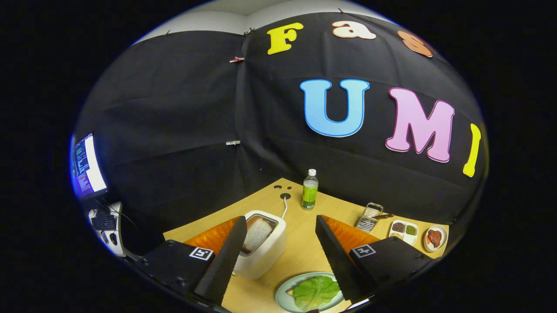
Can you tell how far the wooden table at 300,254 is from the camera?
37.2 cm.
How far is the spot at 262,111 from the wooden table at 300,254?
87.0 cm.
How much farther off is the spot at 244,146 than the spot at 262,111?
14.0 cm.
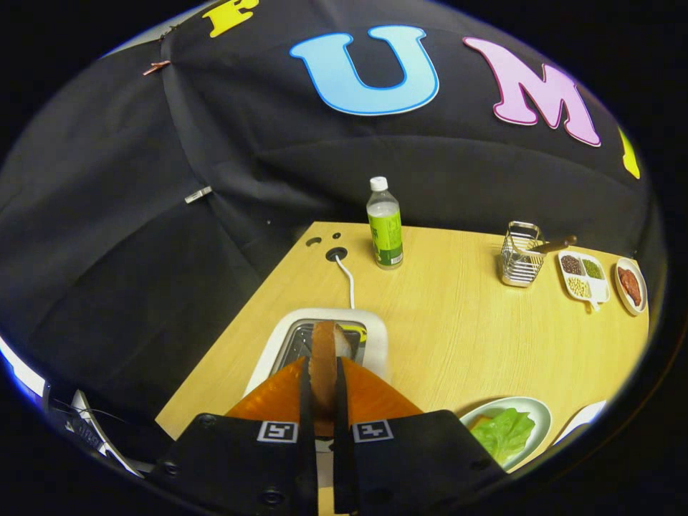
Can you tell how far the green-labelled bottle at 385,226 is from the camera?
43.5 cm.
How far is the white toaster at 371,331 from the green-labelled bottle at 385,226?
27.5 cm.
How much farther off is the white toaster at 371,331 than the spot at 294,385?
10.6 cm.
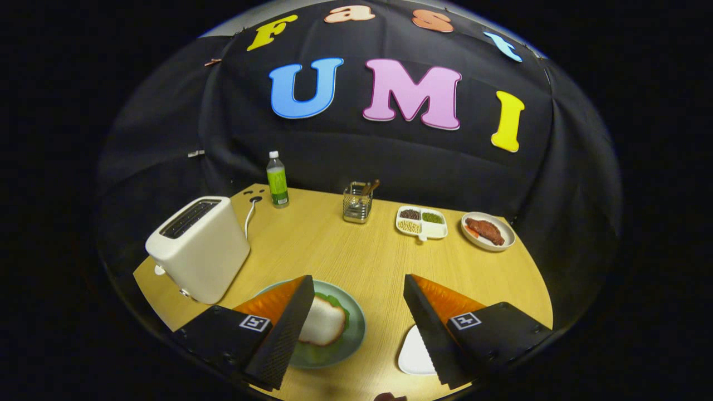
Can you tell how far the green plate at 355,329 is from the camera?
22.5 cm.
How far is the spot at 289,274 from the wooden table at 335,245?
14.2 cm.
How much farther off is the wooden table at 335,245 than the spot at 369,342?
22.4 cm.
